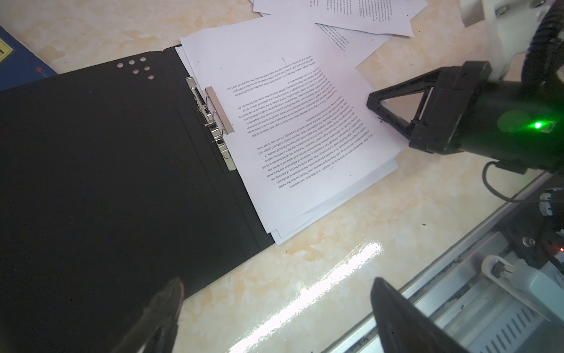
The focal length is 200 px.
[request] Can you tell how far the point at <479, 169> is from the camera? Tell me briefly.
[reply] From the lens, the point at <479, 169> is about 31.5 centimeters away.
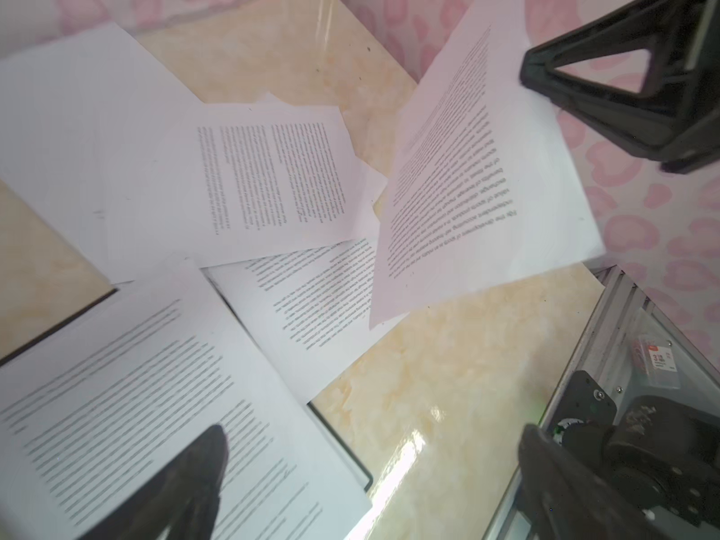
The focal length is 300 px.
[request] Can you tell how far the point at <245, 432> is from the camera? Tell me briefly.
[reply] From the lens, the point at <245, 432> is about 28.7 centimeters away.
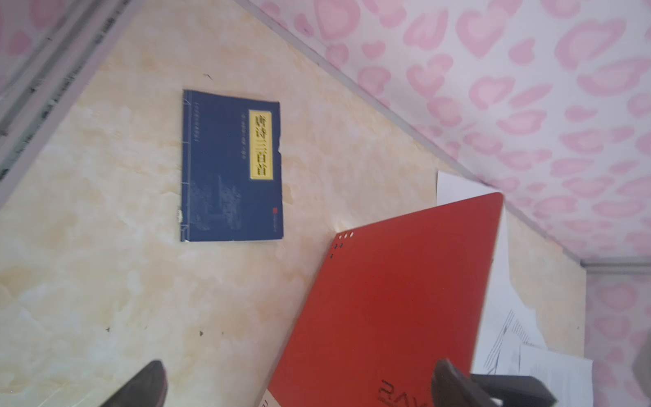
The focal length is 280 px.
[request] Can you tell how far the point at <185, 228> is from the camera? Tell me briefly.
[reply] From the lens, the point at <185, 228> is about 31.2 centimeters away.
